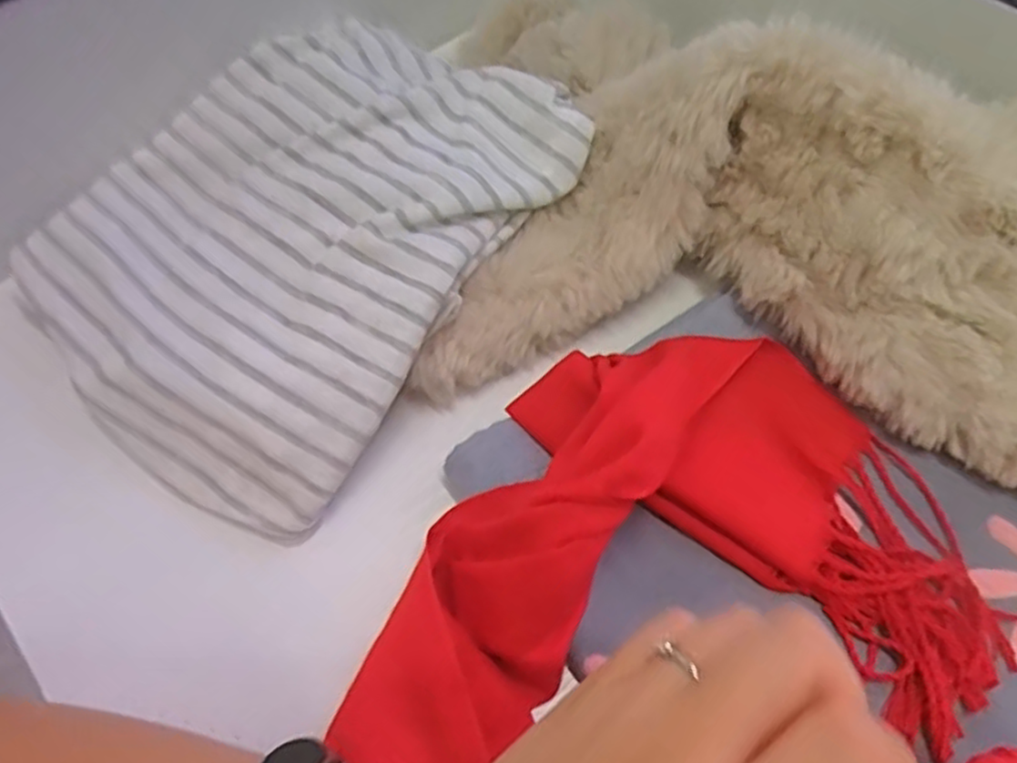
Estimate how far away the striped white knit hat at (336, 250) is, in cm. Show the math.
Edges: (522, 72), (191, 506)
True size ≈ 28.5 cm
Apparent size = √((522 - 191)² + (506 - 72)²) = 546 px
Focal length ≈ 710 px
Depth = focal length × true size / apparent size = 710 × 28.5 / 546 = 37.1 cm
